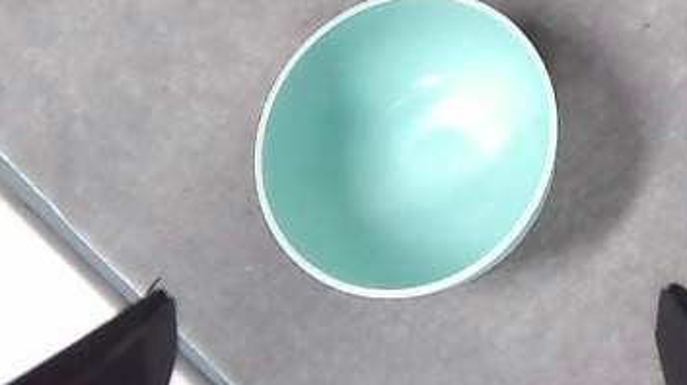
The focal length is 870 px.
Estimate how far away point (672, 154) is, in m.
0.346
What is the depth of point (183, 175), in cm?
42.1
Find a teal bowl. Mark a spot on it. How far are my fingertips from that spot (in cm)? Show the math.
Where the fingertips would meet: at (423, 316), depth ≈ 12.3 cm
Teal bowl: at (405, 139), depth ≈ 37.8 cm
Ahead = object depth − fingertip depth = 37.8 − 12.3 = 25.5 cm
Right of the fingertips ≈ -0.6 cm
Down from the fingertips ≈ -1.6 cm
Straight-line distance = √(ahead² + right² + down²) = √(25.5² + (-0.6)² + (-1.6)²) = 25.6 cm
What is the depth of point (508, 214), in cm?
33.7
